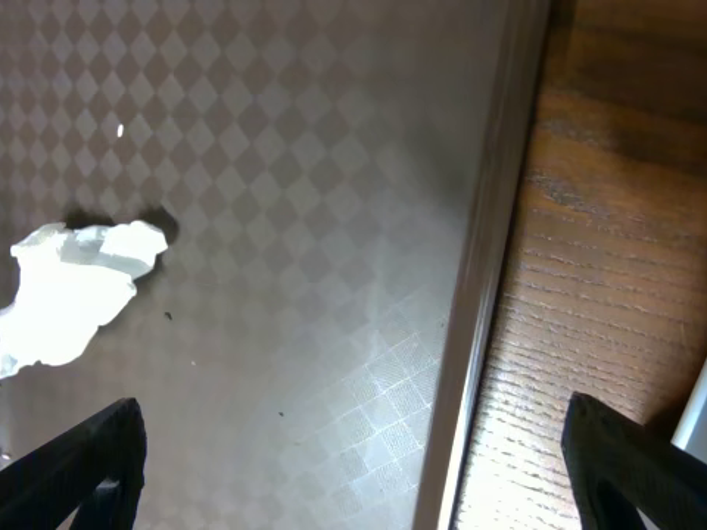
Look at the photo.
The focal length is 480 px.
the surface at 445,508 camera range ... 18 centimeters
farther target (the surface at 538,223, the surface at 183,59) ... the surface at 183,59
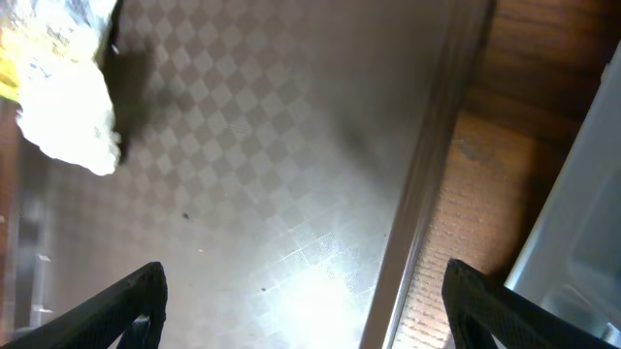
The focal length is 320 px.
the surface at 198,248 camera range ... 21 centimeters
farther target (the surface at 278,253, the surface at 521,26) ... the surface at 278,253
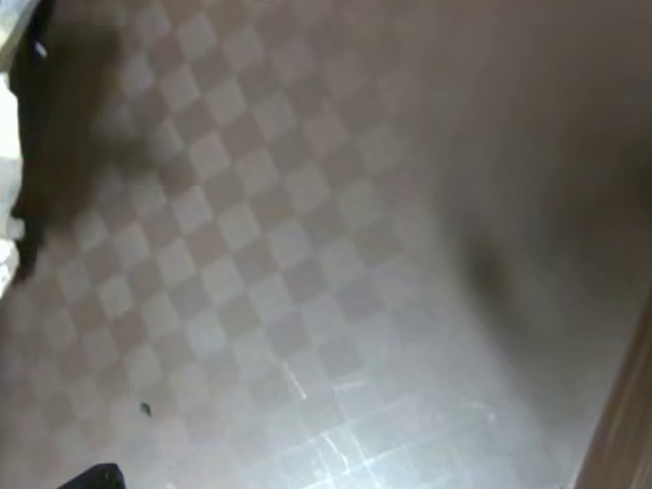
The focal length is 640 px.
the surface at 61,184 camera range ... 23 centimeters
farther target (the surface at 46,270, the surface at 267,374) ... the surface at 46,270
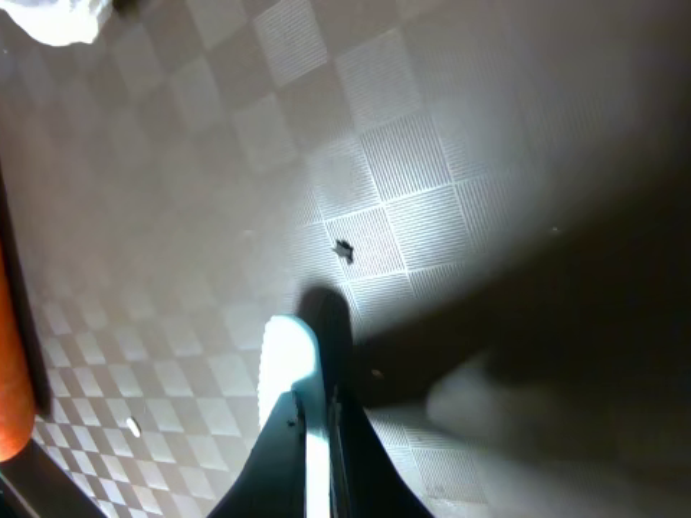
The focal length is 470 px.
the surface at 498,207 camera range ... 7 centimeters
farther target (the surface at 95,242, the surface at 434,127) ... the surface at 95,242
